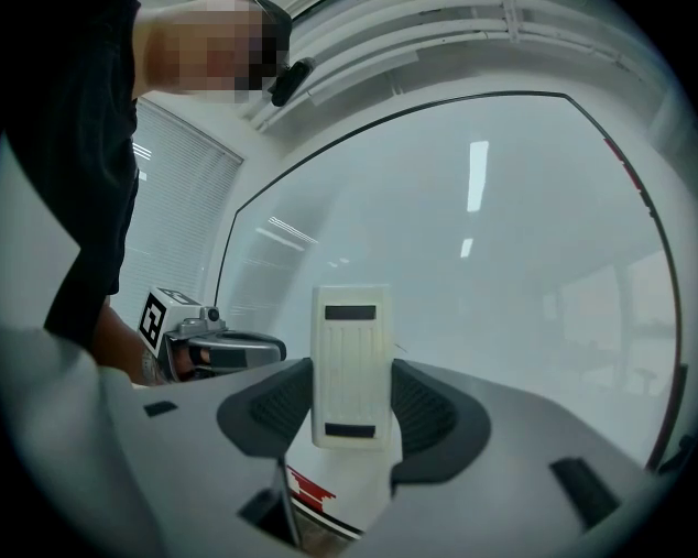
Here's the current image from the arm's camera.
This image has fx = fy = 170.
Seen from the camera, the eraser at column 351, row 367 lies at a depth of 0.096m.
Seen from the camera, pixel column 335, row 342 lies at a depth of 0.098m.
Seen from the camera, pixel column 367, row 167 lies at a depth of 0.298m.
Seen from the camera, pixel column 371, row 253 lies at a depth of 0.252m.
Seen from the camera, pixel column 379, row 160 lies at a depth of 0.286m.
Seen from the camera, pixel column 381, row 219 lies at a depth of 0.256m.
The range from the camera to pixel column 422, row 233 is 0.217m.
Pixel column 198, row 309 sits 0.168m from the camera.
